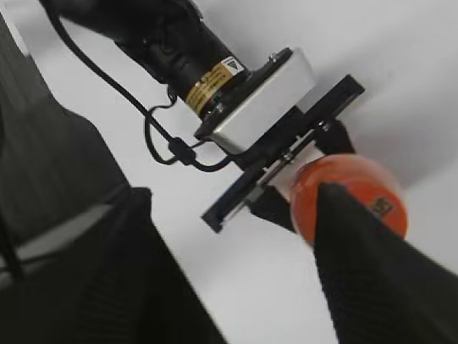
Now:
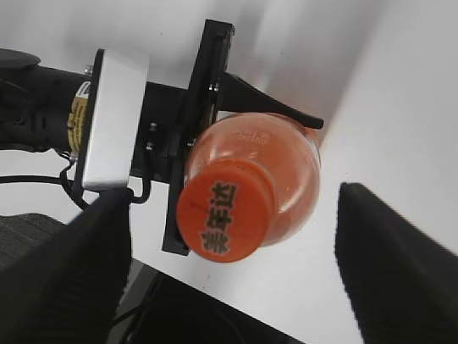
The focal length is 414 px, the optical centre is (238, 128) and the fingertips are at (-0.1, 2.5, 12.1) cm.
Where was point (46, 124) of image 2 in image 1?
[184, 67]
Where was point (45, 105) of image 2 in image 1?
[195, 54]
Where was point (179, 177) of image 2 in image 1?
[253, 172]
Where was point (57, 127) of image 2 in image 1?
[190, 74]
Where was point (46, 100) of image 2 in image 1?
[198, 51]
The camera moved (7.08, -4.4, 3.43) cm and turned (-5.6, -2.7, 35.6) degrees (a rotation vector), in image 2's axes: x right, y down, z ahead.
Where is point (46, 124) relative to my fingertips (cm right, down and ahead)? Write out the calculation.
In image 1: (184, 67)
Lens distortion: small
Corrected for the turn = (184, 67) rotated by (5.6, 2.7, -35.6) degrees = (164, 66)
Parallax in x = 164 - 46 = 118 px
Pixels from centre = 164 - 238 = -74 px
Depth = (focal length * move right - pixels from centre * move ahead) / parallax = (414 * 7.08 - (-74) * 3.43) / 118 = (2931.12 - (-253.82)) / 118 = 3184.94 / 118 = 27.0 cm
Right of the camera ~ -12.3 cm
Down from the camera ~ -0.3 cm
From the fingertips = (right, down, depth) - fingertips = (-12.3, -0.3, 27.0) - (-0.1, 2.5, 12.1) = (-12.2, -2.8, 14.9) cm
If I closed now, would that point be between the fingertips? no
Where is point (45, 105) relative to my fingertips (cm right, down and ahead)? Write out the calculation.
In image 1: (195, 54)
Lens distortion: small
Corrected for the turn = (195, 54) rotated by (5.6, 2.7, -35.6) degrees = (165, 48)
Parallax in x = 165 - 45 = 120 px
Pixels from centre = 165 - 238 = -73 px
Depth = (focal length * move right - pixels from centre * move ahead) / parallax = (414 * 7.08 - (-73) * 3.43) / 120 = (2931.12 - (-250.39)) / 120 = 3181.51 / 120 = 26.5 cm
Right of the camera = (x - centre x) * depth / focal length = (45 - 238) * 26.5 / 414 = -12.4 cm
Down from the camera = (y - centre y) * depth / focal length = (105 - 128) * 26.5 / 414 = -1.5 cm
From the fingertips = (right, down, depth) - fingertips = (-12.4, -1.5, 26.5) - (-0.1, 2.5, 12.1) = (-12.3, -4.0, 14.4) cm
If I closed now, would that point be between the fingertips? no
